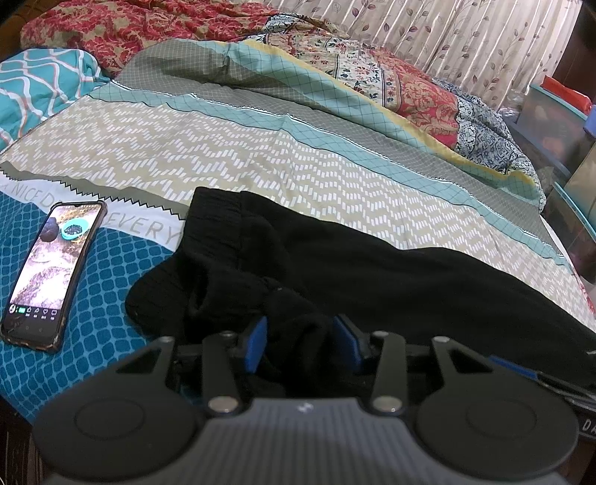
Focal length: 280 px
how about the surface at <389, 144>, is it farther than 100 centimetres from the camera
No.
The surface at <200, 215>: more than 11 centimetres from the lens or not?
Yes.
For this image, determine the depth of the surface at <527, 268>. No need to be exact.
44 centimetres.
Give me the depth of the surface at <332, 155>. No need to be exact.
46 centimetres.
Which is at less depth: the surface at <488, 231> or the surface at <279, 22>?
The surface at <488, 231>.
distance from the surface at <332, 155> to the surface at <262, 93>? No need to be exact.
29 centimetres.
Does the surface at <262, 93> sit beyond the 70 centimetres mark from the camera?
No.
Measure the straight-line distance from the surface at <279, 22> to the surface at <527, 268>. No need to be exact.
97 centimetres.
